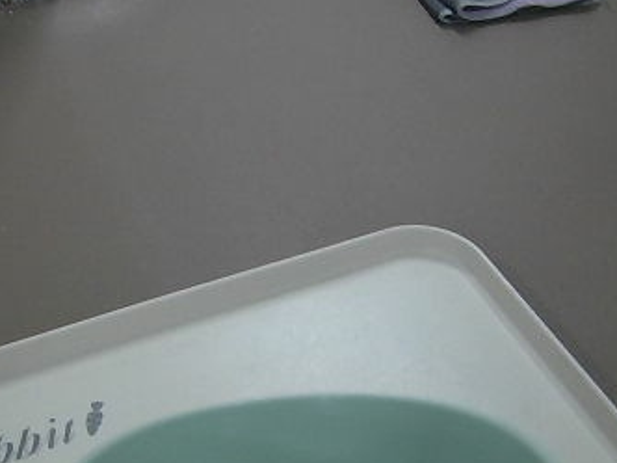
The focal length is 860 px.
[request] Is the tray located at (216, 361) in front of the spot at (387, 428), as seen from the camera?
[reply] No.
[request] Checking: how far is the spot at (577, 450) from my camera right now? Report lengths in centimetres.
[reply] 34.6
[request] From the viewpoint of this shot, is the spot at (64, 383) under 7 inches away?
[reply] No.
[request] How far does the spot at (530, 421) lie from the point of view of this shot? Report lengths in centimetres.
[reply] 35.7
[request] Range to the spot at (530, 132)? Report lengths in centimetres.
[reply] 50.9
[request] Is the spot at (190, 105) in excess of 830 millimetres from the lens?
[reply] No.
